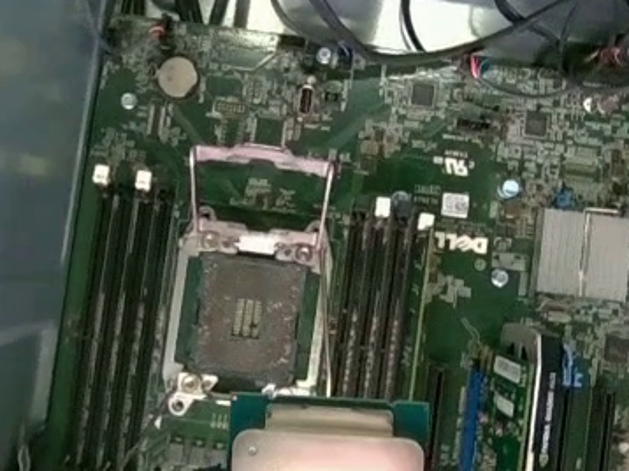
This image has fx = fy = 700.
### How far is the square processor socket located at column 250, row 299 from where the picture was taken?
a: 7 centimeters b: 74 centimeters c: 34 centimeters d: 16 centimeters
c

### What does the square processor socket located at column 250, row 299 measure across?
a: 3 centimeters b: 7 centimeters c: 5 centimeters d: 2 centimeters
c

